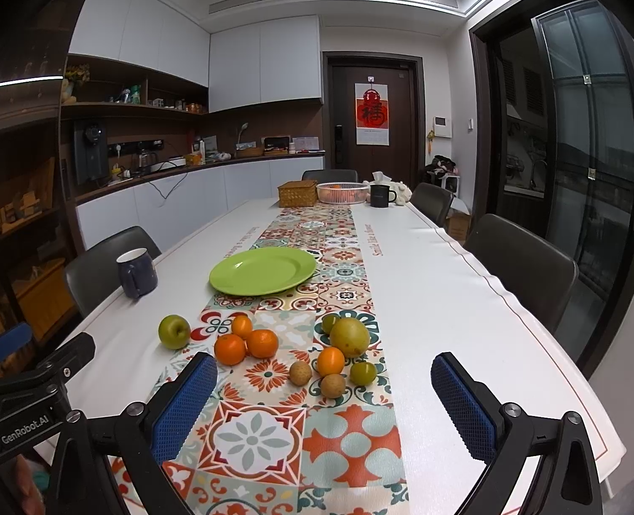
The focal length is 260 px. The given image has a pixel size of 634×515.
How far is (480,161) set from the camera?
165.9cm

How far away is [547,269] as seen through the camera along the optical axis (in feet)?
1.174

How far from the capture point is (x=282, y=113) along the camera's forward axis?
2195mm

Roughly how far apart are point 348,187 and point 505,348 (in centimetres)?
115.7

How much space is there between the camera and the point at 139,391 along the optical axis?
0.241 meters

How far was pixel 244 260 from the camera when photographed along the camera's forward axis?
0.576 meters

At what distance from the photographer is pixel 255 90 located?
1.869 metres

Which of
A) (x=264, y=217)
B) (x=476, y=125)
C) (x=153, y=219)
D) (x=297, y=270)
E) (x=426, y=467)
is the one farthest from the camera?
(x=476, y=125)

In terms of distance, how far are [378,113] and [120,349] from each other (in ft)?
8.953

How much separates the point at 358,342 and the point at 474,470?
0.196 m

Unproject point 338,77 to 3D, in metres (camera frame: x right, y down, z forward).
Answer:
(0.197, -1.851, 2.187)

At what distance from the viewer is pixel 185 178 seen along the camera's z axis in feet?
5.130

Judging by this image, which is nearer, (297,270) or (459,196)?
(297,270)

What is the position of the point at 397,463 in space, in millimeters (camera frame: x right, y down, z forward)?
(71, 181, 168)

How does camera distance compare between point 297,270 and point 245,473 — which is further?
point 297,270

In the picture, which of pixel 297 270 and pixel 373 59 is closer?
pixel 297 270

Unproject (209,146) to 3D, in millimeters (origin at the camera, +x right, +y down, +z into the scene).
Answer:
(-1103, -1154, 2347)

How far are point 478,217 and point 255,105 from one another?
2.121 metres

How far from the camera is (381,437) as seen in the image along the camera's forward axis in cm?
19.8

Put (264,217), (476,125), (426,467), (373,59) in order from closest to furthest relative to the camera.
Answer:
1. (426,467)
2. (264,217)
3. (476,125)
4. (373,59)

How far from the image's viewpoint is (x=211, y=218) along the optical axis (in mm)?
1961

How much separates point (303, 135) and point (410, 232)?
1.896 meters

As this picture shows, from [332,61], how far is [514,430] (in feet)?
9.350
